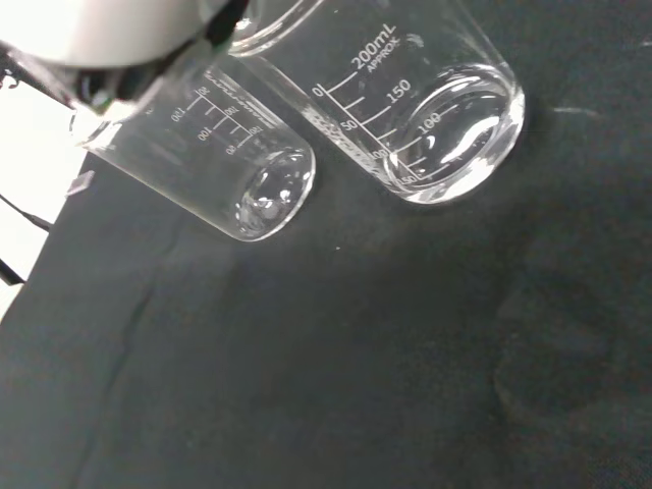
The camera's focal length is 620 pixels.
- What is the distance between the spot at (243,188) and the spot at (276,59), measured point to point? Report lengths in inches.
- 6.2 in
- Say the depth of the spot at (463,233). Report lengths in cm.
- 22.0 cm
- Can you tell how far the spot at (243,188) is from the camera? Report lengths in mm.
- 337 mm
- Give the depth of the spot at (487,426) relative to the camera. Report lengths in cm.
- 17.9 cm
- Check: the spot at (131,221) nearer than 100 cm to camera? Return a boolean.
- True
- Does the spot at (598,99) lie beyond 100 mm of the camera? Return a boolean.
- True
